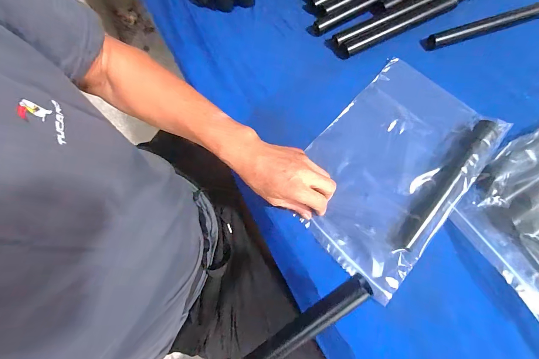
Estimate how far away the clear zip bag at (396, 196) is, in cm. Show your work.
Opposite edges: (452, 94), (335, 260)
True span ~ 30.6 cm
Span in the image = sqrt((452 - 335)**2 + (260 - 94)**2) = 203 px
Focal length ~ 270 px
Depth = focal length * true span / span in the image = 270 * 30.6 / 203 = 40.7 cm
